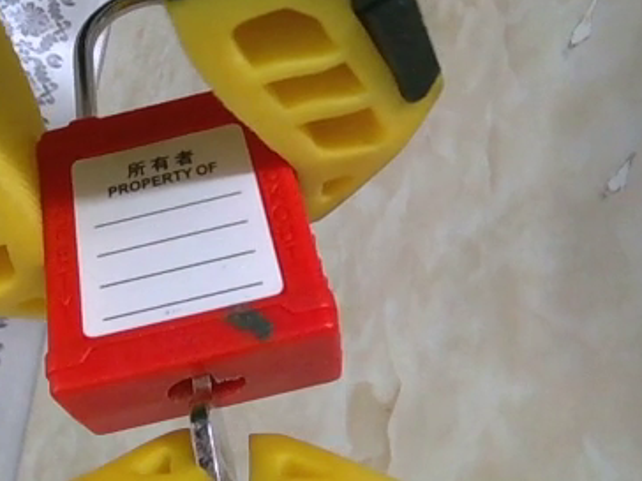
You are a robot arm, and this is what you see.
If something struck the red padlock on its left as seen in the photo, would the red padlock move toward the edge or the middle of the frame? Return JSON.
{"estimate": "the middle"}
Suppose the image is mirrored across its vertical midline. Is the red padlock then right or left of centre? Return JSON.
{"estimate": "right"}
